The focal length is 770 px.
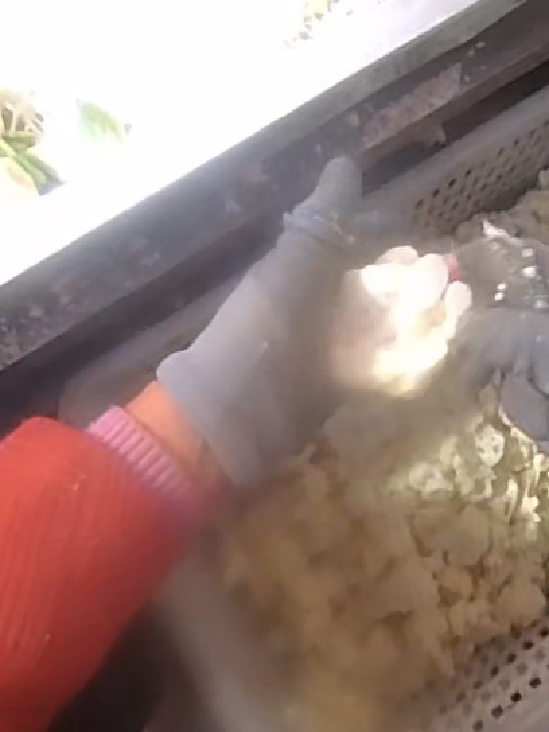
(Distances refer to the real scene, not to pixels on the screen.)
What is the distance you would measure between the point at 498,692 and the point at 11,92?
507mm

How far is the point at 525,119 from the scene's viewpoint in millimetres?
564

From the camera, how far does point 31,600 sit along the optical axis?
27.7cm

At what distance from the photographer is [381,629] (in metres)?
0.642

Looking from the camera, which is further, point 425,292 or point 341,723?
point 341,723

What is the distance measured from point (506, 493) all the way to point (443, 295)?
1.175 ft

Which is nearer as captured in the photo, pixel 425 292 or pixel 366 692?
pixel 425 292

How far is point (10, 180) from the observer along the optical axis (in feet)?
1.345

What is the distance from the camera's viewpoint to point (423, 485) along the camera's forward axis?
25.00 inches

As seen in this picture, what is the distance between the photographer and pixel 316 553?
0.649 m

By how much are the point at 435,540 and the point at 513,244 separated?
382 millimetres

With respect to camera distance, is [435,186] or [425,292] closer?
[425,292]

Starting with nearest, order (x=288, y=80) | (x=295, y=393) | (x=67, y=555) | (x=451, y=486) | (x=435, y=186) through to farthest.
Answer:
(x=67, y=555), (x=295, y=393), (x=288, y=80), (x=435, y=186), (x=451, y=486)

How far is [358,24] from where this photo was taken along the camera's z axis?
0.431 meters

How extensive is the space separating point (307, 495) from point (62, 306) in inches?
11.95

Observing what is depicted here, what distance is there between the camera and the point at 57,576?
0.281 m

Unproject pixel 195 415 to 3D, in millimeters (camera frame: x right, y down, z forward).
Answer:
(-30, 18, 301)

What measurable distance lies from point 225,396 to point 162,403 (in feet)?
0.089

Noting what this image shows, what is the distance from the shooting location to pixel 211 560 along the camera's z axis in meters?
0.646

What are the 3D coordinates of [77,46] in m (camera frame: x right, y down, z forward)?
(-0.122, -0.198, 0.470)

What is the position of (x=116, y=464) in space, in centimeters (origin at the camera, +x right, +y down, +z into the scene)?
(-5.8, 3.6, 29.8)

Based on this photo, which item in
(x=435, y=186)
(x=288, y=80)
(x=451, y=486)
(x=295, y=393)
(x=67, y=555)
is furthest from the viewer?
(x=451, y=486)

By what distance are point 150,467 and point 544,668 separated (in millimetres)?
370
